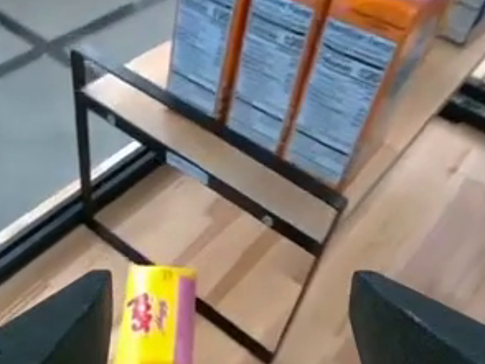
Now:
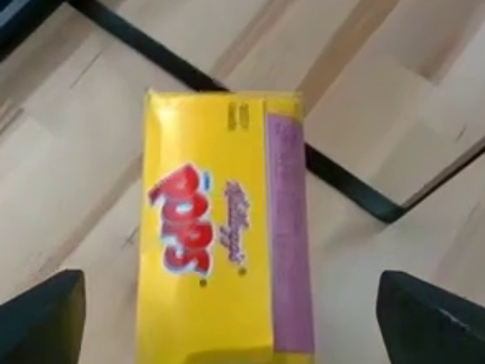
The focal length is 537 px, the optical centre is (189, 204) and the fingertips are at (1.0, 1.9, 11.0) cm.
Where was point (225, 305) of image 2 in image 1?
[154, 345]
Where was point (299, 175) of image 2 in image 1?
[192, 300]
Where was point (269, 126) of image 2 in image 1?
[180, 280]
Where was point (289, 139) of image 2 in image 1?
[189, 285]
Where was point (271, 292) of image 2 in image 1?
[174, 342]
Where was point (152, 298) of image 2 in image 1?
[125, 341]
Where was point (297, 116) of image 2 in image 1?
[194, 278]
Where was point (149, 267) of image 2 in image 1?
[124, 330]
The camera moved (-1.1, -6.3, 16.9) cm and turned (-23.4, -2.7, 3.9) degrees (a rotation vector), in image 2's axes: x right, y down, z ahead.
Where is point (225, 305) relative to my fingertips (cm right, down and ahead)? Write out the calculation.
In image 1: (154, 345)
Lens distortion: small
Without the rotation = (154, 345) rotated by (23.4, 2.7, -3.9) degrees = (182, 123)
Disparity in y = 123 − 305 = -182 px
Pixels from centre = 123 − 204 = -81 px
Depth = (focal length × move down − pixels from centre × move ahead) / disparity = (537 × (-6.3) − (-81) × 16.9) / (-182) = (-3383.1 − (-1368.9)) / (-182) = -2014.2 / (-182) = 11.1 cm
Right of the camera = (x − centre x) × depth / focal length = (225 − 189) × 11.1 / 537 = 0.7 cm
Down from the camera = (y − centre y) × depth / focal length = (305 − 204) × 11.1 / 537 = 2.1 cm
Offset = (right, down, depth) − fingertips = (0.7, 2.1, 11.1) − (1.0, 1.9, 11.0) = (-0.3, 0.2, 0.1) cm
Between the fingers? yes
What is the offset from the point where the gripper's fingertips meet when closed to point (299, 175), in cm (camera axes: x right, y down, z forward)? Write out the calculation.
In image 1: (192, 300)
Lens distortion: small
Without the rotation = (192, 300) rotated by (23.4, 2.7, -3.9) degrees = (217, 76)
Disparity in y = 76 − 175 = -99 px
Pixels from centre = 76 − 204 = -128 px
Depth = (focal length × move down − pixels from centre × move ahead) / disparity = (537 × (-6.3) − (-128) × 16.9) / (-99) = (-3383.1 − (-2163.2)) / (-99) = -1219.9 / (-99) = 12.3 cm
Right of the camera = (x − centre x) × depth / focal length = (299 − 189) × 12.3 / 537 = 2.5 cm
Down from the camera = (y − centre y) × depth / focal length = (175 − 204) × 12.3 / 537 = -0.7 cm
Offset = (right, down, depth) − fingertips = (2.5, -0.7, 12.3) − (1.0, 1.9, 11.0) = (1.5, -2.6, 1.3) cm
Between the fingers? no
